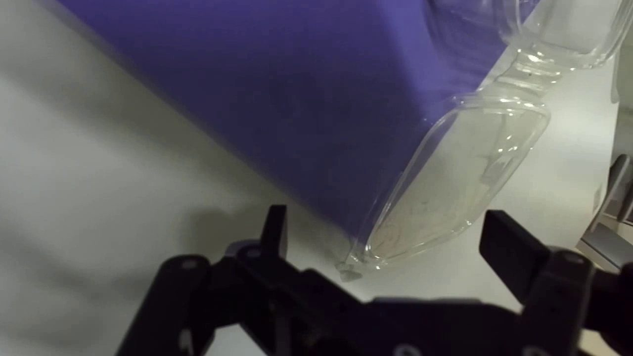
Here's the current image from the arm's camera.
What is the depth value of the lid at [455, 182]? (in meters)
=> ~0.322 meters
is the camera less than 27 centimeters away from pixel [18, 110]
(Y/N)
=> Y
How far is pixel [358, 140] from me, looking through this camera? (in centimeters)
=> ~22.3 centimeters
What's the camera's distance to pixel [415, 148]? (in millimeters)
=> ~264 millimeters
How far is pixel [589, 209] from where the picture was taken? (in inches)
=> ~28.3 inches
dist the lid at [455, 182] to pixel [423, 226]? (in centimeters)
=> ~4.9 centimeters
